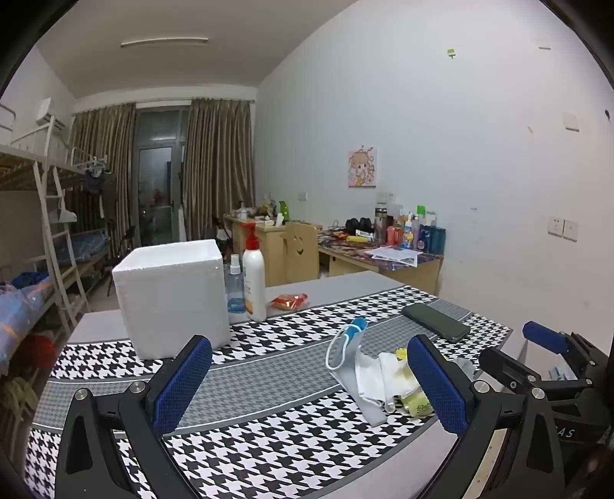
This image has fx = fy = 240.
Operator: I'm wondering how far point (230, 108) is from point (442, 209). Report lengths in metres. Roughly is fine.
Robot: Approximately 3.72 m.
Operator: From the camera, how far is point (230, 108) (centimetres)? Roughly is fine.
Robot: I'd estimate 317 cm.
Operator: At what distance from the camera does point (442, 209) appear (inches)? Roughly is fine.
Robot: It's about 46 in away.
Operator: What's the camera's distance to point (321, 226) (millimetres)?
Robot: Depth: 2228 mm.
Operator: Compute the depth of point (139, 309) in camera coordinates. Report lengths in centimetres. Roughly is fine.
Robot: Close to 28 cm.
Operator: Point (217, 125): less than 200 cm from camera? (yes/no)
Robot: No.
